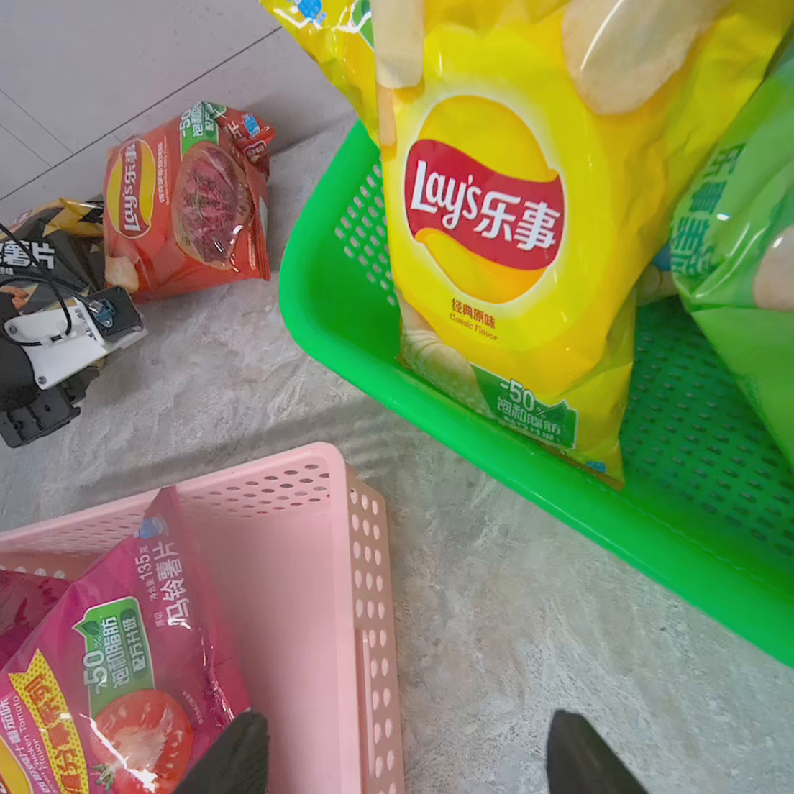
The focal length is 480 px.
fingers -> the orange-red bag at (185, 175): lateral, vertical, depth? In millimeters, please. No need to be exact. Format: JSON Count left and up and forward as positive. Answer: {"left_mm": 189, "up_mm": 102, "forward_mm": 391}
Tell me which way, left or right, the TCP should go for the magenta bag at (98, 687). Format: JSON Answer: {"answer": "left"}
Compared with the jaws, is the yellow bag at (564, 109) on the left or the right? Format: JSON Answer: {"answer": "right"}
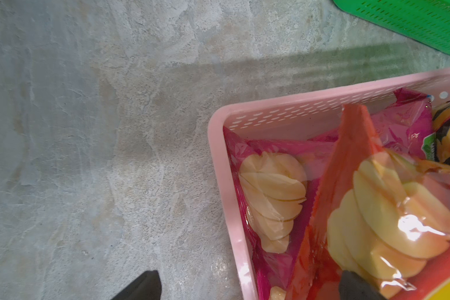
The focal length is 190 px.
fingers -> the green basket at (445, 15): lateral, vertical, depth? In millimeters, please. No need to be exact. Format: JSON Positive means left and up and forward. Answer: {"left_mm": -224, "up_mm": 132, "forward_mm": 212}
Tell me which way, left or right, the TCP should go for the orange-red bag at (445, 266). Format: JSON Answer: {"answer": "right"}
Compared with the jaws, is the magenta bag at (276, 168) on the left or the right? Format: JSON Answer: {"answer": "right"}
